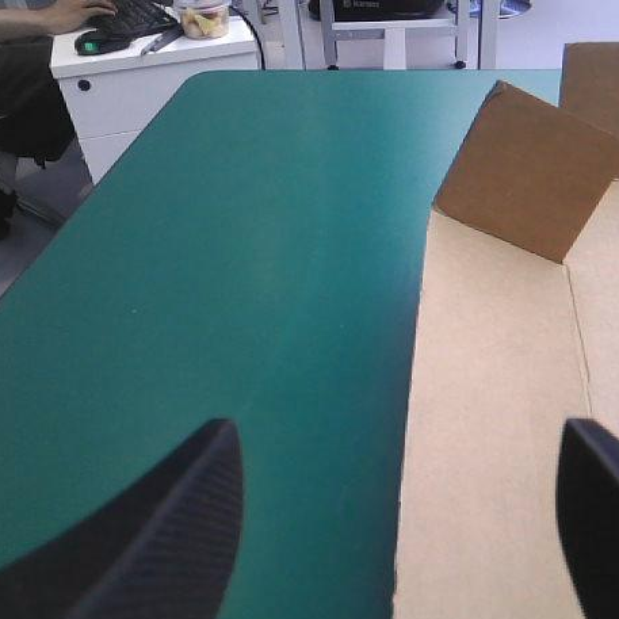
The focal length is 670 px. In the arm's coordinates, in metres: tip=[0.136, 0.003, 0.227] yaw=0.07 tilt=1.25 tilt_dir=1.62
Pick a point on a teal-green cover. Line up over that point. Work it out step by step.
Teal-green cover: at (243, 271)
Spot straight below the gripper: below the picture
Gap right in the picture ≈ -0.102 m
Gap up in the picture ≈ 0.307 m
Picture right, in the arm's axes = (cos(yaw), sin(yaw)) = (cos(0.07), sin(0.07)) = (0.998, 0.070)
Picture up, in the arm's axes = (-sin(yaw), cos(yaw)) = (-0.070, 0.998)
Move = gap right × picture right + gap up × picture up = -0.102 × (0.998, 0.070) + 0.307 × (-0.070, 0.998) = (-0.123, 0.299) m
Target = tip + move = (0.136, 0.003) + (-0.123, 0.299) = (0.013, 0.302) m
Length of the move = √((-0.123)² + 0.299²) = 0.323 m
Lined up to begin with (within 0.02 m)? 0.323 ≥ 0.02, so no
